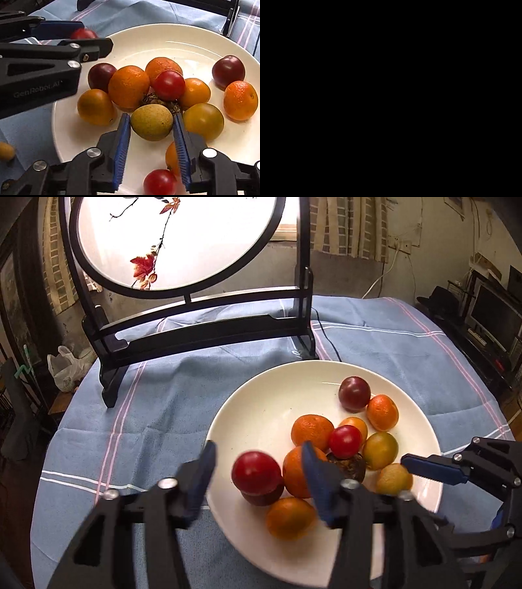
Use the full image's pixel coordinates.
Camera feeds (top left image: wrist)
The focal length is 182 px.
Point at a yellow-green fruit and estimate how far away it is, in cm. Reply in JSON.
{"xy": [151, 122], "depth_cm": 11.1}
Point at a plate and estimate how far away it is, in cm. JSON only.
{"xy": [254, 72], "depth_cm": 20.7}
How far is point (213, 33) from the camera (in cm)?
25.4
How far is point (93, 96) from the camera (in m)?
0.176
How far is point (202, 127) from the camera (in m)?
0.156
